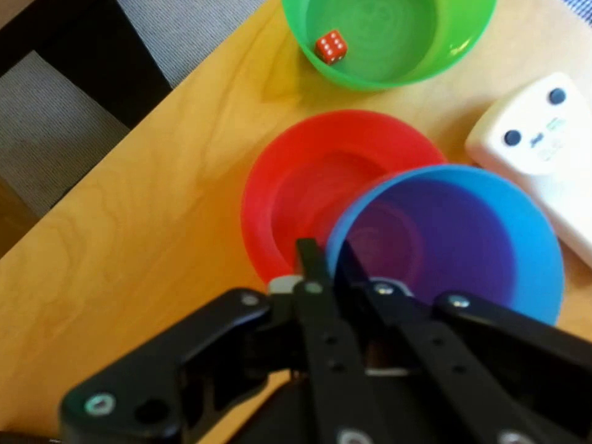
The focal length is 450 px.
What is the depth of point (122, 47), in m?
0.54
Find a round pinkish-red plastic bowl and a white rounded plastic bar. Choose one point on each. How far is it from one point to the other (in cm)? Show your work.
Round pinkish-red plastic bowl: pixel (314, 166), depth ≈ 29.4 cm
White rounded plastic bar: pixel (550, 166), depth ≈ 25.0 cm
Difference in the image plane ≈ 12.3 cm
Depth difference = 29.4 - 25.0 = 4.4 cm
Total distance = √(difference in the image plane² + depth difference²) = √(12.3² + 4.4²) = 13.1 cm
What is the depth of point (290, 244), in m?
0.29
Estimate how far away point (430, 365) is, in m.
0.09
